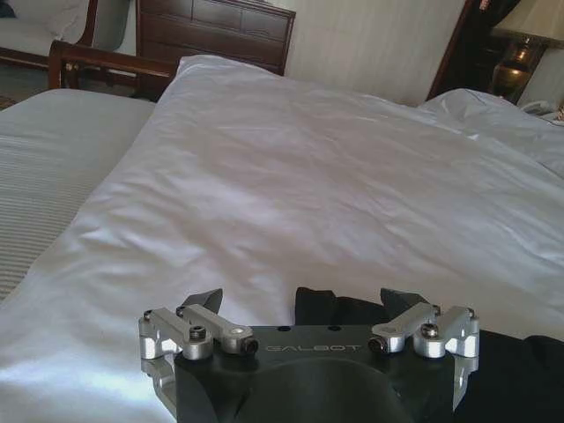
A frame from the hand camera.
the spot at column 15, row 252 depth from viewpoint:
54.1 cm
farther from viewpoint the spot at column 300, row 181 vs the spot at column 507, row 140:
the spot at column 507, row 140
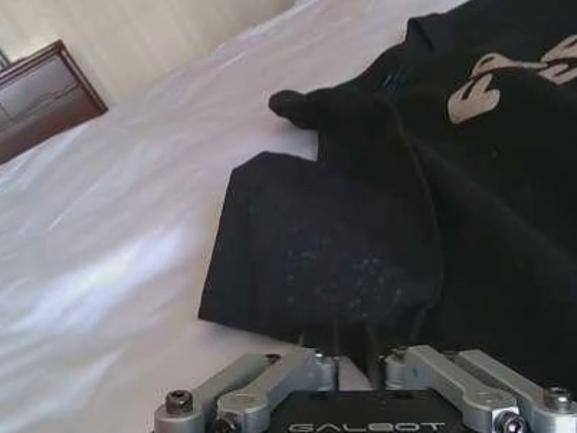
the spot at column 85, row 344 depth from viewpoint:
36.3 cm
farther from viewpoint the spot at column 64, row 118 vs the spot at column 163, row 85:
the spot at column 64, row 118
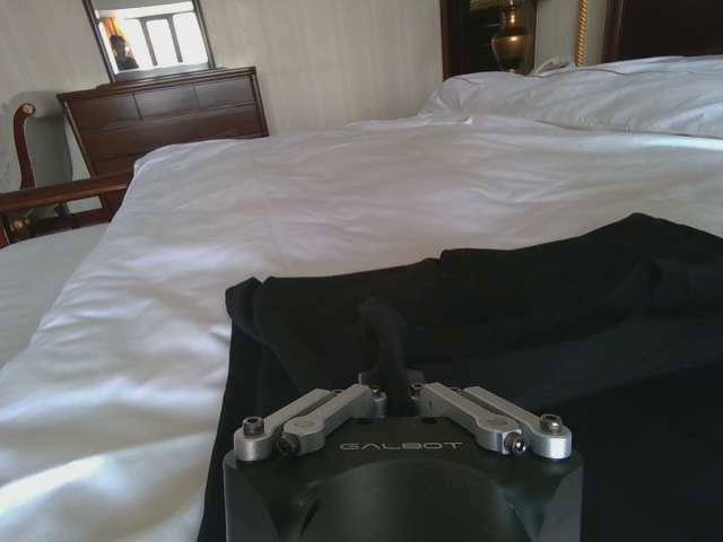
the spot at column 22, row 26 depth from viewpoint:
273.2 cm
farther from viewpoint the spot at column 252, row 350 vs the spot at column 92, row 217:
the spot at column 92, row 217
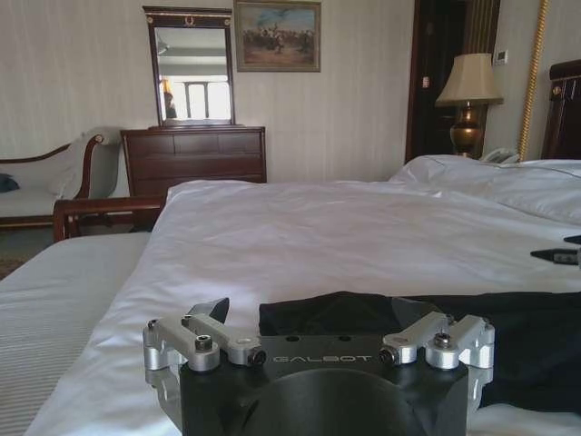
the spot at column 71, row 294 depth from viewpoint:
95.1 cm
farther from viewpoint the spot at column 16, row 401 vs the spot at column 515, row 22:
the spot at column 515, row 22
